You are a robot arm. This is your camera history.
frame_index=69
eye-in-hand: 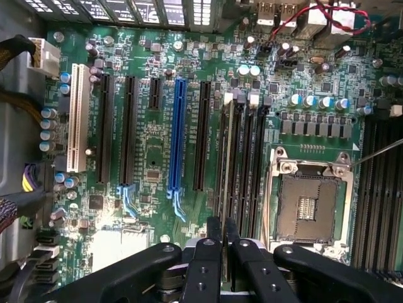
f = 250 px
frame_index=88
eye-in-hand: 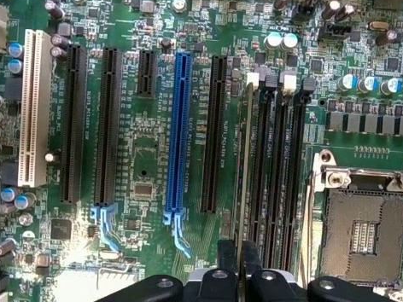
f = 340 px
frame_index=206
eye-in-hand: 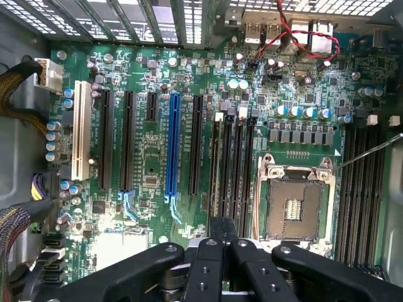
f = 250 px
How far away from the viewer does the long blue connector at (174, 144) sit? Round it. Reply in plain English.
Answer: The camera sees the long blue connector at (174, 144) at a depth of 9 inches.
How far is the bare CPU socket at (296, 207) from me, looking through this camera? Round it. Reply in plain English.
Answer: Seen from the camera, the bare CPU socket at (296, 207) lies at a depth of 9 inches.
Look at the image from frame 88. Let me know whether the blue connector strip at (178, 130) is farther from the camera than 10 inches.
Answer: No.
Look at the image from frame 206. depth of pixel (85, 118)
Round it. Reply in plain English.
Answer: The camera is separated from pixel (85, 118) by 8 inches.
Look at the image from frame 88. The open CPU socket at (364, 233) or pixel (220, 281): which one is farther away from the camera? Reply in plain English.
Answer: As for the open CPU socket at (364, 233) and pixel (220, 281), the farther away is the open CPU socket at (364, 233).
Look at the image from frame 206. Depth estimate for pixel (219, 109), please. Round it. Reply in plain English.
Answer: Looking through the camera, pixel (219, 109) is about 9 inches away.
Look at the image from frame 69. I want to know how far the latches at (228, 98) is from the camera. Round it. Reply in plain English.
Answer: In camera coordinates, the latches at (228, 98) has a depth of 8 inches.
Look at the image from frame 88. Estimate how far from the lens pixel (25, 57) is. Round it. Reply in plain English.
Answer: Relative to the camera, pixel (25, 57) sits at a depth of 7 inches.
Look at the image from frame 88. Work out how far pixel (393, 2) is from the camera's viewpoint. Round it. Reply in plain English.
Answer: Looking through the camera, pixel (393, 2) is about 7 inches away.
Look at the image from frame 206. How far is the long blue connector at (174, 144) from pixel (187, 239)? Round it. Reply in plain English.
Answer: Pixel (187, 239) lies at a distance from the long blue connector at (174, 144) of about 4 inches.
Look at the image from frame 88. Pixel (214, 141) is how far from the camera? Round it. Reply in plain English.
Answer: The estimated depth of pixel (214, 141) from the camera is 8 inches.
